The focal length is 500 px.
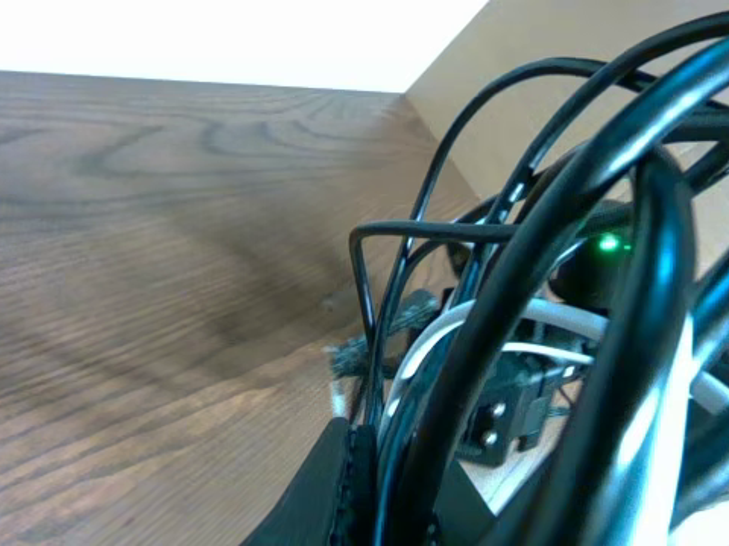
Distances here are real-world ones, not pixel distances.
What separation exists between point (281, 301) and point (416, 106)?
2.088ft

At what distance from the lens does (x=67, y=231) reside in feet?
1.26

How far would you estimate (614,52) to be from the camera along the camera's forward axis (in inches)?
30.50

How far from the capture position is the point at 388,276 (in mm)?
627

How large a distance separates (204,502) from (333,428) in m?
0.31

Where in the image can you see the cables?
(664, 281)

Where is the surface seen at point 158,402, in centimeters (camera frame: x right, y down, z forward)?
(-14.8, 9.4, 36.1)

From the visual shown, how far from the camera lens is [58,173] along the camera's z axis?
40.4 centimetres

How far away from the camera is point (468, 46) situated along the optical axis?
0.89m

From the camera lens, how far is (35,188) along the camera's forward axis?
0.39 meters

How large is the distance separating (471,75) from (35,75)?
2.294ft

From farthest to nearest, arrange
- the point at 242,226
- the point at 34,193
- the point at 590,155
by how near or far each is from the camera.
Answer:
the point at 242,226, the point at 34,193, the point at 590,155

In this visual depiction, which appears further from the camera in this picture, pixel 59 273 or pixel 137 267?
pixel 137 267

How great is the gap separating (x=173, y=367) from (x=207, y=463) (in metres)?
0.08

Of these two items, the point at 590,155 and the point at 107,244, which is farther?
the point at 107,244

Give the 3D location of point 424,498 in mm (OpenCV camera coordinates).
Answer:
(8, 31, 67)

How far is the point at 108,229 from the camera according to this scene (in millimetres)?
408

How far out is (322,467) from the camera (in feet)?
0.24
